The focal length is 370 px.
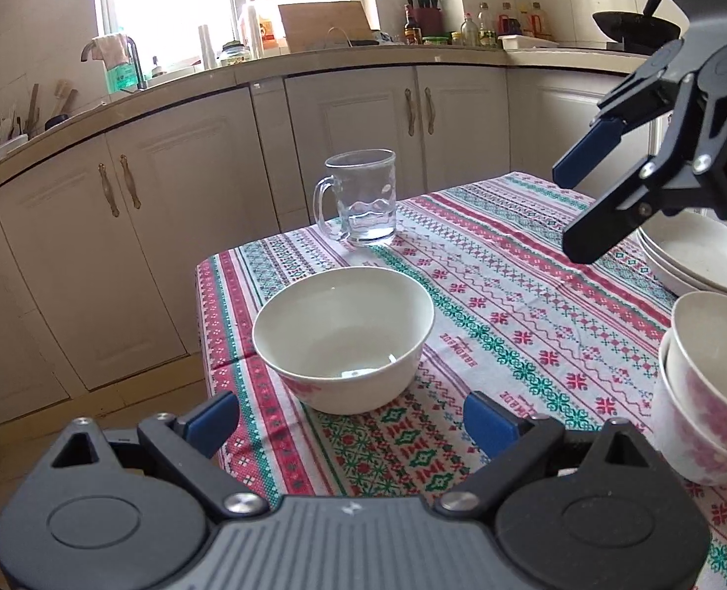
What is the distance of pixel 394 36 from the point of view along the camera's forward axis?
122.9 cm

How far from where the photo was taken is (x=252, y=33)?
3.337ft

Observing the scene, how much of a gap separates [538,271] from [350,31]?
1.300 meters

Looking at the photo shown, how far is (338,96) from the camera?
0.857 m

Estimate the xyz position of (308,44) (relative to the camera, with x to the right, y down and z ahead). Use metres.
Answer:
(-0.189, -0.913, 1.102)

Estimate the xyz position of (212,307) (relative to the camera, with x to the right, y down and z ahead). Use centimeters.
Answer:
(-15.0, 1.1, 34.6)

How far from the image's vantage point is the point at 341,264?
0.386 meters

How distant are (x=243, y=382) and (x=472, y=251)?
10.29 inches

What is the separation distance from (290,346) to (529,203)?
0.410 m

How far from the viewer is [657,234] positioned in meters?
0.318

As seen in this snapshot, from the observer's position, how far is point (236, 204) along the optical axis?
34.57 inches

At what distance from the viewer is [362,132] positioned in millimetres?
934

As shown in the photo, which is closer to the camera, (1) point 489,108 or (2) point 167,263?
(2) point 167,263

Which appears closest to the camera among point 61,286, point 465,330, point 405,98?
point 465,330

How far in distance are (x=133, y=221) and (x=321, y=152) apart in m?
0.517

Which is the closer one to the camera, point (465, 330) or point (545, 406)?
point (545, 406)

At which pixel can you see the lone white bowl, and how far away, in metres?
[343, 339], 0.262 metres

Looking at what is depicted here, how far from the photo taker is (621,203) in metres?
0.120
